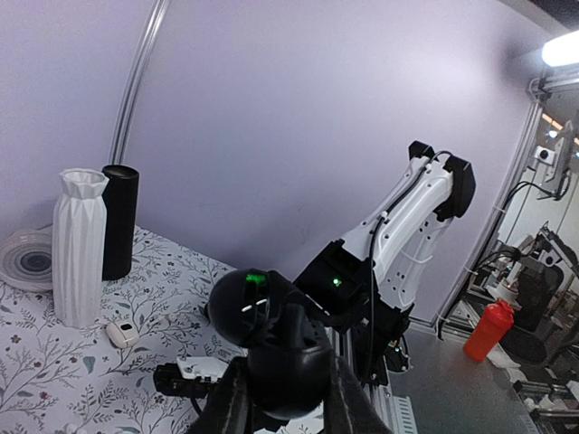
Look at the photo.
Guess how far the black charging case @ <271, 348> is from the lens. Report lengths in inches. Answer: I'd say 2.9 inches.
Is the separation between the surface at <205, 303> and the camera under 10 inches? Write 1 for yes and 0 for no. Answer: 0
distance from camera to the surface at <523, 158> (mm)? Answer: That's 628 millimeters.
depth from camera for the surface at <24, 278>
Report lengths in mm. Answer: Looks like 402 millimeters.
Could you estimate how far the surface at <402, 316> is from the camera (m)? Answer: Roughly 0.520 meters from the viewpoint.
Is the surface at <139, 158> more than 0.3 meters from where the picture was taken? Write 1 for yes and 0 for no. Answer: 1
